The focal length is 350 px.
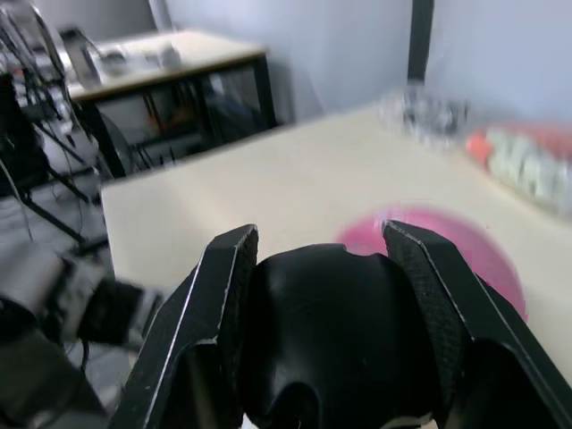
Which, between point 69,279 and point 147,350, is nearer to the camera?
point 147,350

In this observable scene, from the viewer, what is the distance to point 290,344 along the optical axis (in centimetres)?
6.7

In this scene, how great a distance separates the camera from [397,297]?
7.6 centimetres

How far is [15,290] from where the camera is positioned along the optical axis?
0.271m

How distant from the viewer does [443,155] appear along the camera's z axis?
2.316 ft

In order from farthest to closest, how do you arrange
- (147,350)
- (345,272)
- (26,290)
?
(26,290), (345,272), (147,350)

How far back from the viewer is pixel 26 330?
0.931ft

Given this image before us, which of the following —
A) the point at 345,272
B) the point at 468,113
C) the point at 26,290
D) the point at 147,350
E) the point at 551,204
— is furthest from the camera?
the point at 468,113

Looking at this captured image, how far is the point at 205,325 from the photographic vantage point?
6.0 centimetres

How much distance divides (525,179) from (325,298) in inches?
23.40

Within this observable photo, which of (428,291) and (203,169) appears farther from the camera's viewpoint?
(203,169)

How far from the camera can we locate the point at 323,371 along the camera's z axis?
0.205 feet

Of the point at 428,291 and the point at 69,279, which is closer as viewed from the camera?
the point at 428,291

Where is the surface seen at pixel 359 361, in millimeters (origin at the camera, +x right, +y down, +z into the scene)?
(13, 28, 64)

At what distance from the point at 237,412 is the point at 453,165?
69.7 cm

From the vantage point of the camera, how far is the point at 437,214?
29.9cm

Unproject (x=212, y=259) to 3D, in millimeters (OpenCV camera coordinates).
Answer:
(-16, 10, 75)

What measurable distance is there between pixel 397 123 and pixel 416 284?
2.615 feet

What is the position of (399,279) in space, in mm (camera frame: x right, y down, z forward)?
(26, 16, 81)

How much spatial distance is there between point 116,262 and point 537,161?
69.4 cm

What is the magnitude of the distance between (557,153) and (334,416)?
68.8 cm

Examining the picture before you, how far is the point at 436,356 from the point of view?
0.219 feet
